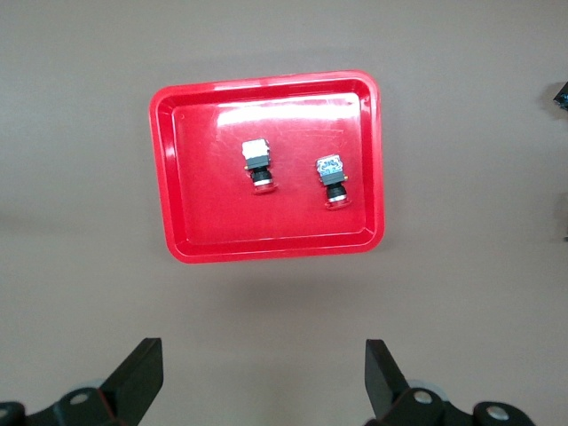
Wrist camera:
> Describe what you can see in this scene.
A red tray with rounded corners sits on a plain grey surface, holding two small parts with white, grey and black sections. Two dark gripper fingers reach in from the bottom of the view. Something small and dark is partly visible at the right edge.
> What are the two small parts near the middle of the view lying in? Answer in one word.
Tray
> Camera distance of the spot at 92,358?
0.609 meters
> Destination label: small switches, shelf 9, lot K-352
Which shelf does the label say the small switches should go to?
The small switches should go to shelf 9.
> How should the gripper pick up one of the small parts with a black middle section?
Gently, by its sides
